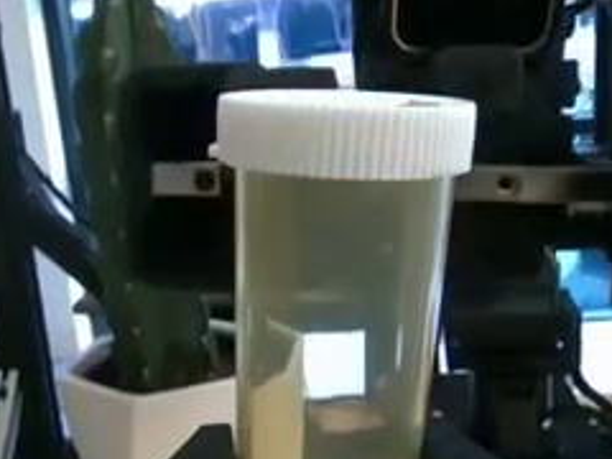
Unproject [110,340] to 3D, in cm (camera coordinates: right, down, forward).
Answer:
(-12.5, 7.1, 52.0)

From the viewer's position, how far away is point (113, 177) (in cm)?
44.6

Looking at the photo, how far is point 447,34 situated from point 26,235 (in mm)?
433

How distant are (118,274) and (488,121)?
301 mm

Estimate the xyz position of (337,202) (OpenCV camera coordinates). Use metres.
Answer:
(0.003, -0.002, 0.084)

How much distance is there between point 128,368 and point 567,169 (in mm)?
345

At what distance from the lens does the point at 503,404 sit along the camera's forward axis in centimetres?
57.8

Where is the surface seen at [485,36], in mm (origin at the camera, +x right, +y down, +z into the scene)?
(46, -49, 225)

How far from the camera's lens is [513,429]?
580 millimetres

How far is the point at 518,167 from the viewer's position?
211 mm

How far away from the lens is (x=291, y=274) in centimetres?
8.6

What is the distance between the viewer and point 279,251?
86mm

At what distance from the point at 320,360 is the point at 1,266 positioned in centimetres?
54.8

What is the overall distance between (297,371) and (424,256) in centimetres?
1.8

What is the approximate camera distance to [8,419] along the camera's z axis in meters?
0.58

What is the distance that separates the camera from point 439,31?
0.738ft

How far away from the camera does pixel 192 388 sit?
454 mm
